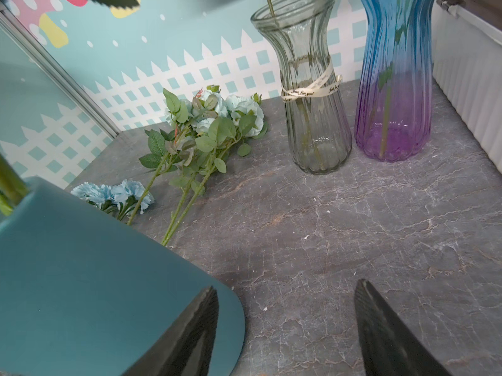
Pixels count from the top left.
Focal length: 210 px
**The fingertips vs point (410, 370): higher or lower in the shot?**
higher

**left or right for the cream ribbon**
right

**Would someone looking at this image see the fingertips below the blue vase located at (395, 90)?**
yes

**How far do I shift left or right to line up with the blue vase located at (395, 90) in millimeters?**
140 to the right

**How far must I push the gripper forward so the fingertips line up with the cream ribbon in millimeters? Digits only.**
221

